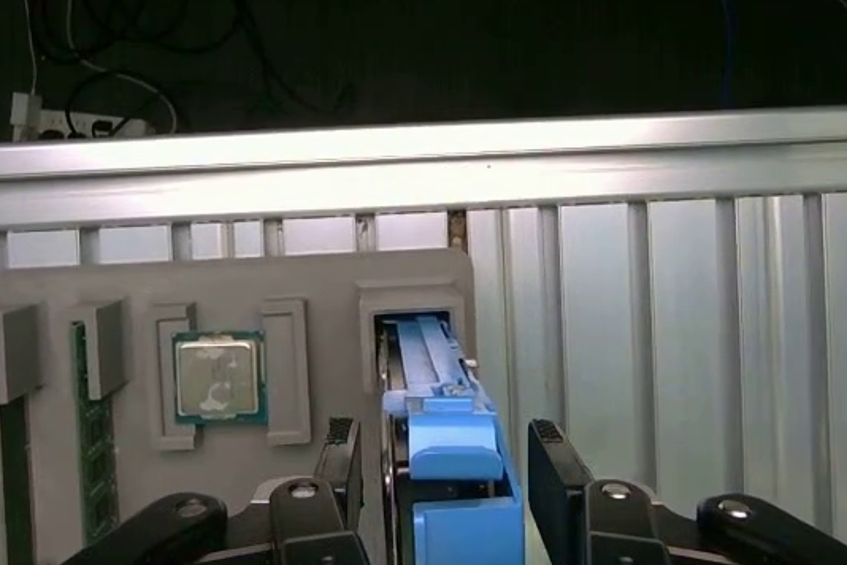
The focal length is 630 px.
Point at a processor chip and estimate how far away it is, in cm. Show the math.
Position in the image: (219, 378)
Edge pixels: (174, 379), (262, 376)
Apparent size = √((262 − 174)² + (379 − 376)²) = 88 px
Actual size ≈ 3.6 cm
Depth = focal length × actual size ÷ apparent size = 630 × 3.6 ÷ 88 = 25.8 cm
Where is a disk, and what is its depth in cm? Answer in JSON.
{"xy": [425, 361], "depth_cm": 17.9}
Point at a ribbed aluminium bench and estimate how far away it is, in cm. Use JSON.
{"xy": [695, 337], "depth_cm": 27.7}
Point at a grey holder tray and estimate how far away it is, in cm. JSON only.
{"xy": [61, 289], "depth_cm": 26.1}
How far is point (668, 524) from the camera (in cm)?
10.6
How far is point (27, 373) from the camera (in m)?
0.25
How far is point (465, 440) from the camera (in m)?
0.12
